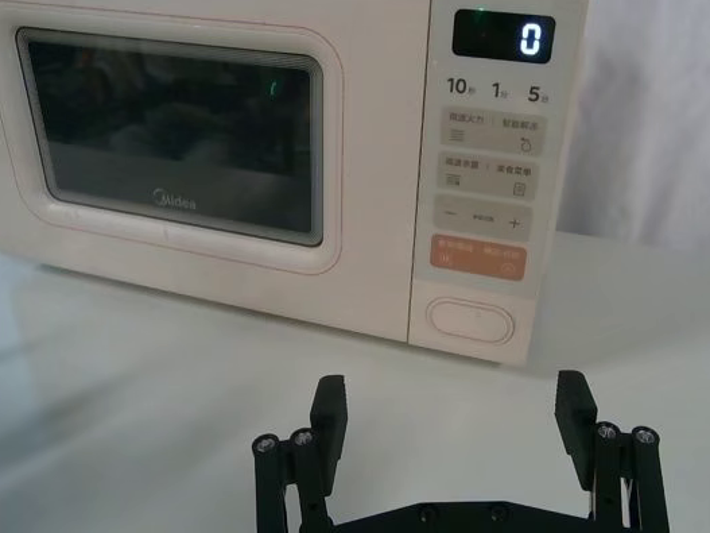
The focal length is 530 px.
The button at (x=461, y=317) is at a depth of 348 millimetres.
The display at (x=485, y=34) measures 23 millimetres across.
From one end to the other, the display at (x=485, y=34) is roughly 53 millimetres.
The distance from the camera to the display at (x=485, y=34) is 281 millimetres.
